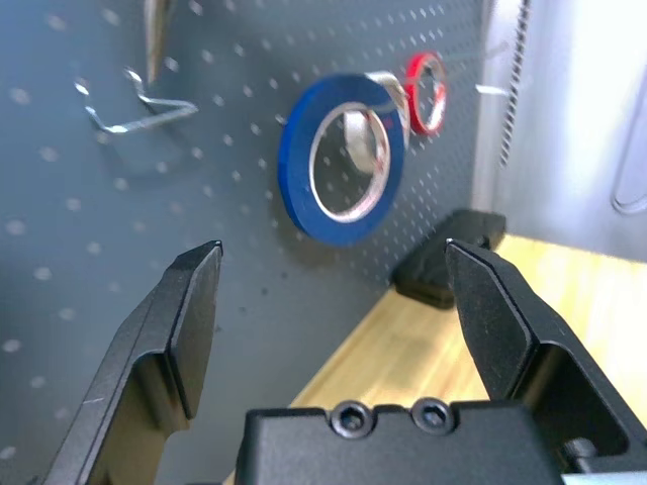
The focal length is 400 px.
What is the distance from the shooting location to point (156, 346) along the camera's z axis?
0.080 metres

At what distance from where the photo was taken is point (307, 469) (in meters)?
0.054

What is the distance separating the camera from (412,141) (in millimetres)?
514

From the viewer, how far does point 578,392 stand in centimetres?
7.5

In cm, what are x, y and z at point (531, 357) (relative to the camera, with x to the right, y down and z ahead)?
(4.3, 2.3, 8.2)

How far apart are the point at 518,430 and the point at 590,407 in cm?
2.3

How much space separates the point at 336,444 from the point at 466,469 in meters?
0.018

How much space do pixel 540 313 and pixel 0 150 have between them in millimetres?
205

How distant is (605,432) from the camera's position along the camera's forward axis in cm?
6.8

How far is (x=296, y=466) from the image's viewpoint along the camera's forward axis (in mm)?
54

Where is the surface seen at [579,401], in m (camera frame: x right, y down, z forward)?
(0.048, 0.030, 0.074)

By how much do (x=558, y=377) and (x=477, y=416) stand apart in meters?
0.031

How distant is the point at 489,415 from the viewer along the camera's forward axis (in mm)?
61

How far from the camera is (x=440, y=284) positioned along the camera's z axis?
52.0 centimetres

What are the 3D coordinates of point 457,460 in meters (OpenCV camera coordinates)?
(0.018, 0.030, 0.055)

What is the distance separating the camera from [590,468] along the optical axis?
60 mm

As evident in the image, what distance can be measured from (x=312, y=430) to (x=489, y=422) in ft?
0.088
